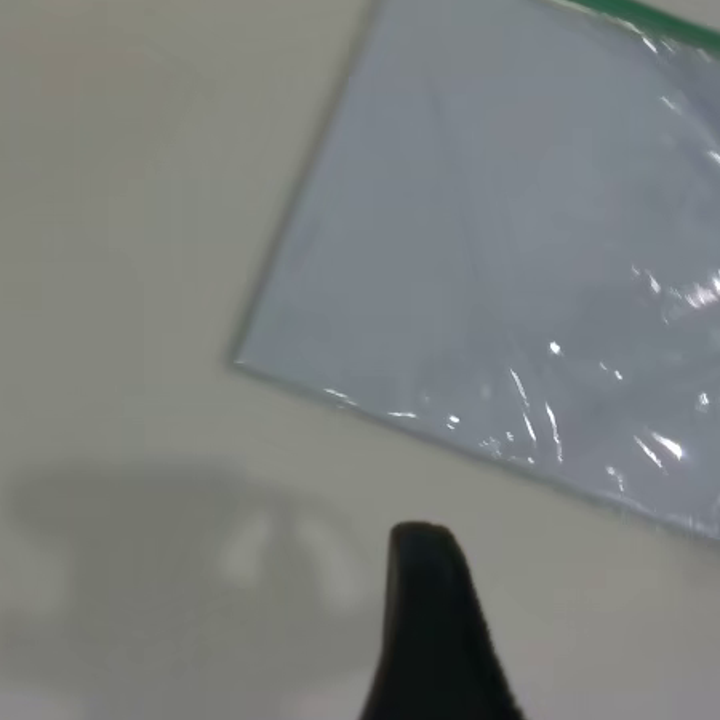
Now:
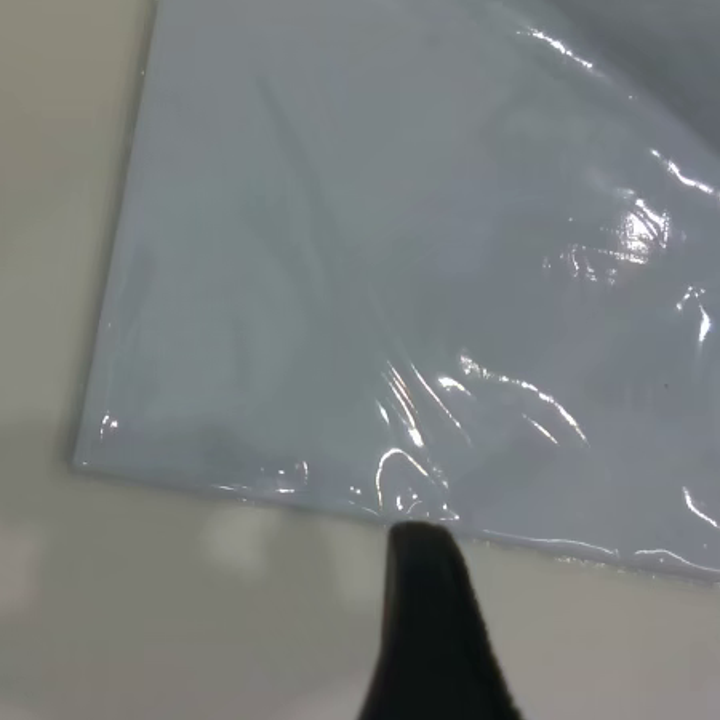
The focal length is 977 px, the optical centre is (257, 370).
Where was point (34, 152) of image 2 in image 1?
[218, 146]
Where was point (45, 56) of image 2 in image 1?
[235, 74]
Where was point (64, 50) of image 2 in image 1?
[251, 70]
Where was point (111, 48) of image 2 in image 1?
[286, 72]
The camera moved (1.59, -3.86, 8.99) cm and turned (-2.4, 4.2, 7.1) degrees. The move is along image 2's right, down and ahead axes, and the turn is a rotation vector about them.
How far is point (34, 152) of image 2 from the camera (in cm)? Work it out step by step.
Same point in image 1: (218, 146)
Lens distortion: small
With the camera's turn undone = (218, 146) rotated by (2.4, -4.2, -7.1) degrees = (115, 112)
Disparity in x = 115 - 34 = 81 px
Pixels from centre = 115 - 257 = -142 px
Depth = (focal length · move right - pixels from centre · move ahead) / disparity = (977 · 1.59 - (-142) · 8.99) / 81 = (1553.43 - (-1276.58)) / 81 = 2830.01 / 81 = 34.9 cm
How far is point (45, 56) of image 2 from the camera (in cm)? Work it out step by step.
Same point in image 1: (235, 74)
Lens distortion: small
With the camera's turn undone = (235, 74) rotated by (2.4, -4.2, -7.1) degrees = (123, 37)
Disparity in x = 123 - 45 = 78 px
Pixels from centre = 123 - 257 = -134 px
Depth = (focal length · move right - pixels from centre · move ahead) / disparity = (977 · 1.59 - (-134) · 8.99) / 78 = (1553.43 - (-1204.66)) / 78 = 2758.09 / 78 = 35.4 cm
